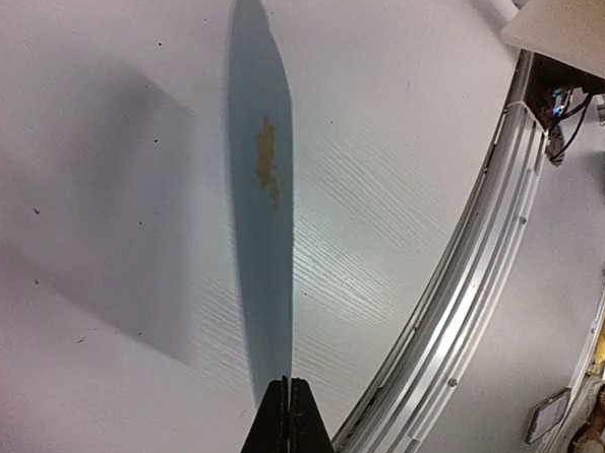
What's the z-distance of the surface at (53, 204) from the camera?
About 23.2 centimetres from the camera.
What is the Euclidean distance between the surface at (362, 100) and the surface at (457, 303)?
Looks like 25.7 centimetres.
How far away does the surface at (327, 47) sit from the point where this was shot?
32.4 centimetres or so.
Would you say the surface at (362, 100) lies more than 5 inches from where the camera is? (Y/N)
Y
